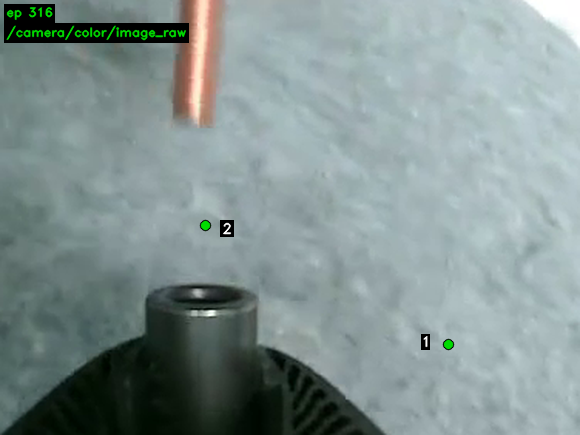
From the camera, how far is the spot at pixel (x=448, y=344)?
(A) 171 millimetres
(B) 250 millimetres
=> (B)
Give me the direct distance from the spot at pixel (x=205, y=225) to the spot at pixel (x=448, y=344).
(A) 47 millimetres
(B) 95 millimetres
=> (B)
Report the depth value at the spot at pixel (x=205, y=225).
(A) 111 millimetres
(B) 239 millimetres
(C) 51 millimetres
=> (B)
